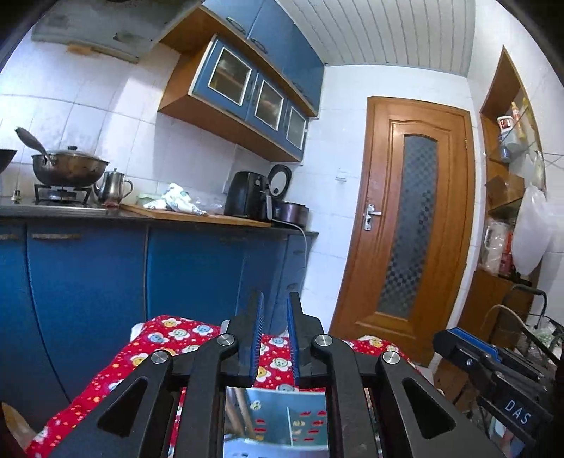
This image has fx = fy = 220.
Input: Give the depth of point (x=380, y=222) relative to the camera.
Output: 1.35 m.
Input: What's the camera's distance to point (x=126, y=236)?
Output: 0.49 m.
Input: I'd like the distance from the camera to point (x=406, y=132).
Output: 1.22 m.
